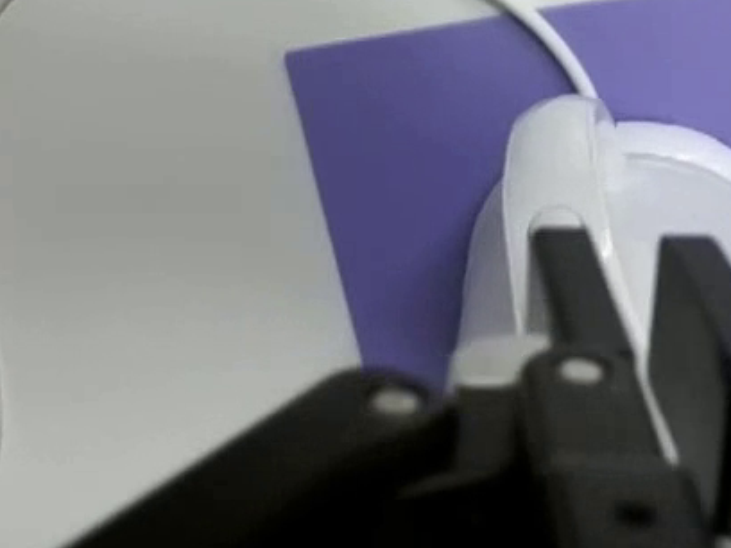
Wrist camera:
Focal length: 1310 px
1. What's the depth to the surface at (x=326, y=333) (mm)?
About 591 mm
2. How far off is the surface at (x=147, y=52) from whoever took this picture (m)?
About 0.54 m
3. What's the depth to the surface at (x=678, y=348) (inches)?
About 6 in
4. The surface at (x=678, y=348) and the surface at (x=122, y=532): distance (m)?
About 0.08 m
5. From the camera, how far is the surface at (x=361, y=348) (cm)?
About 59 cm
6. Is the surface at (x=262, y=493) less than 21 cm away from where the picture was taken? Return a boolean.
True
